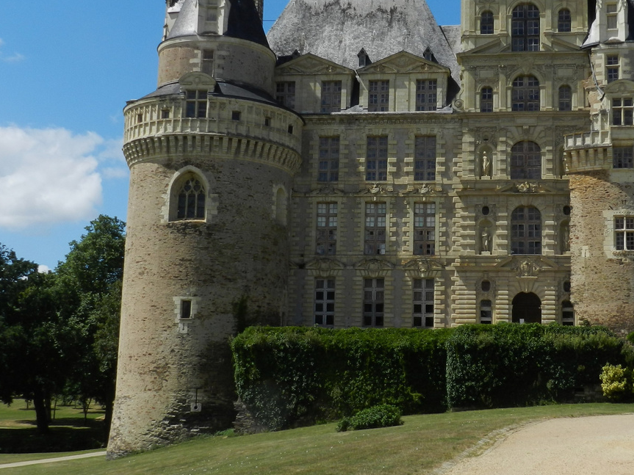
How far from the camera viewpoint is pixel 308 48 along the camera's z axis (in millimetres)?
45787

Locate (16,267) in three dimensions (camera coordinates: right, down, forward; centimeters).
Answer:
(-1777, 176, 5607)

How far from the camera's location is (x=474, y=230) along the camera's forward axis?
40788mm

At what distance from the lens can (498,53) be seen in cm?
4124

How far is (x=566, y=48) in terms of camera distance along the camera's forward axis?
40.7m

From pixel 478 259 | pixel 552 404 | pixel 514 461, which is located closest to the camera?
pixel 514 461

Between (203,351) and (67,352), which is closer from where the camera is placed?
(203,351)

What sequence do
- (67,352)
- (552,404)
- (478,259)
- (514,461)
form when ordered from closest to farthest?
(514,461) < (552,404) < (478,259) < (67,352)

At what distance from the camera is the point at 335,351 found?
120ft

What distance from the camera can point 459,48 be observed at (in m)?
44.0

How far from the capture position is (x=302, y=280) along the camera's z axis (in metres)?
42.2

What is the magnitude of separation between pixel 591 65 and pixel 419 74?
7836mm

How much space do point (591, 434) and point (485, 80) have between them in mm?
22728

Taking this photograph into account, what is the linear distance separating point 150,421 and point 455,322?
44.4 ft

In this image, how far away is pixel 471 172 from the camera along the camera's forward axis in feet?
135

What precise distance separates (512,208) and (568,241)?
2.88 m

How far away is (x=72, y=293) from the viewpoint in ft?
183

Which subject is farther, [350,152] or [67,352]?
[67,352]

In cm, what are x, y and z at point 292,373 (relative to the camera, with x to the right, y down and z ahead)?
(-97, 540, 3692)

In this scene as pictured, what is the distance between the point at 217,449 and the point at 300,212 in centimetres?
1422

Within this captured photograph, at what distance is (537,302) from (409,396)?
8.52 meters

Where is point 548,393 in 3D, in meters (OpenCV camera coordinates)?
(8.58, 5.78, 33.73)
